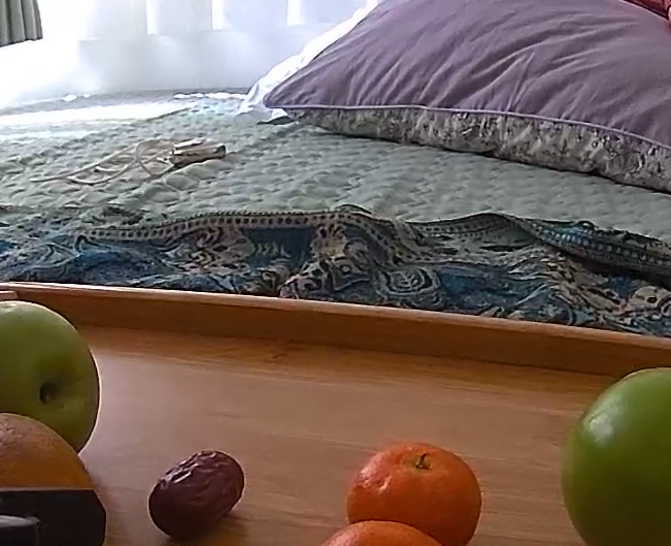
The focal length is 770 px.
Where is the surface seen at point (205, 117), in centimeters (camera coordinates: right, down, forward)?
(-21.8, -26.6, 127.1)

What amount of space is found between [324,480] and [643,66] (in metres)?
0.762

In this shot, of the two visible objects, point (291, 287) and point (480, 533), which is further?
point (291, 287)

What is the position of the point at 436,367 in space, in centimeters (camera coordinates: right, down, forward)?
(4.3, 4.0, 32.2)

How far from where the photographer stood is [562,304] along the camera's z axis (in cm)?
39.7

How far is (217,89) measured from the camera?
1755 mm

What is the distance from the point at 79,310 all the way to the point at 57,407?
5.70 inches

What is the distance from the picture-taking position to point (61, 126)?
124.9 centimetres

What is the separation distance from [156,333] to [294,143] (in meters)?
0.650

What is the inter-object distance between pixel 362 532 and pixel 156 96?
64.05 inches

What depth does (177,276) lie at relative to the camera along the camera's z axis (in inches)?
17.76

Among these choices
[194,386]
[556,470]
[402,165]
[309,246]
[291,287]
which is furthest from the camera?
[402,165]

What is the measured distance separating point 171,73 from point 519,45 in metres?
1.067

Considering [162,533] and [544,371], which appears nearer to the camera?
[162,533]

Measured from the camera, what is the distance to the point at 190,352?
1.101ft

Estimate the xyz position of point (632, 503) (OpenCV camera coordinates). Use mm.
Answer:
(75, 57, 179)

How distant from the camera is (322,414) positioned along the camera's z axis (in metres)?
0.285

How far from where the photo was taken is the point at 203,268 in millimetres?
463

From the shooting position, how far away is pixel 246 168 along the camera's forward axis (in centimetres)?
80.9

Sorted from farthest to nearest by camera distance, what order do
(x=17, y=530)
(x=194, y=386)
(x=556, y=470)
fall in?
(x=194, y=386) > (x=556, y=470) > (x=17, y=530)

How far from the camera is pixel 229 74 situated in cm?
173.6

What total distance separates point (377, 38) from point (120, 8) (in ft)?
3.114

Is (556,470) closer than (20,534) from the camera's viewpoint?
No
